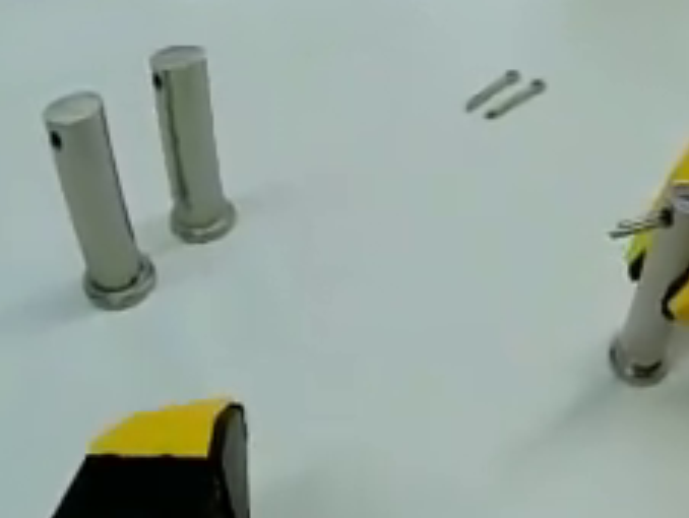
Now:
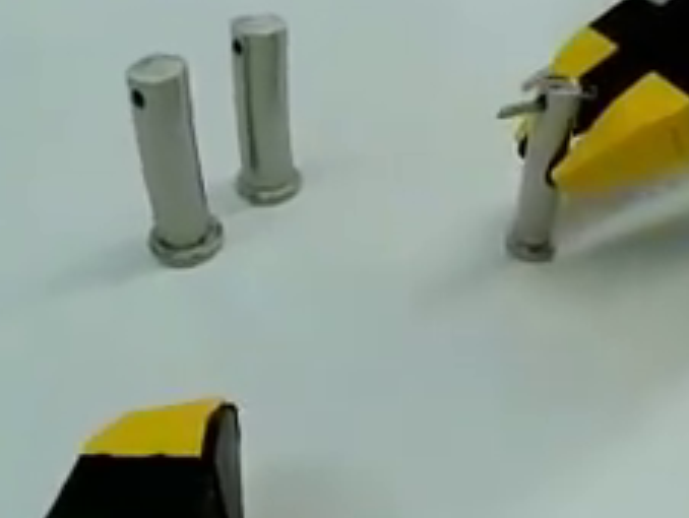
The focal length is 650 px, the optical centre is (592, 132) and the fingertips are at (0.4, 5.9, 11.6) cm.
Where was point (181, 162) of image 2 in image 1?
[106, 202]
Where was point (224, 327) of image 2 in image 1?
[161, 368]
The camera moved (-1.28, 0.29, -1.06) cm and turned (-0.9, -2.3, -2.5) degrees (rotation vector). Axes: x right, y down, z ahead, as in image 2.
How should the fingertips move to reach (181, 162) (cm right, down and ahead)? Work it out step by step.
Match in image 1: (106, 202)
Lens distortion: too large to triangulate
Estimated depth ≈ 16.6 cm
Right of the camera ≈ -12.3 cm
Down from the camera ≈ 0.9 cm
From the fingertips = (right, down, depth) - fingertips = (-12.3, 0.9, 16.6) - (0.4, 5.9, 11.6) = (-12.7, -5.0, 5.0) cm
Between the fingers? no
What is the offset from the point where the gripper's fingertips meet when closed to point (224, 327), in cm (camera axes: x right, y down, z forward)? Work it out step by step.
Match in image 1: (161, 368)
Lens distortion: too large to triangulate
Estimated depth ≈ 16.1 cm
Right of the camera ≈ -10.8 cm
Down from the camera ≈ 5.7 cm
From the fingertips = (right, down, depth) - fingertips = (-10.8, 5.7, 16.1) - (0.4, 5.9, 11.6) = (-11.2, -0.2, 4.5) cm
Between the fingers? no
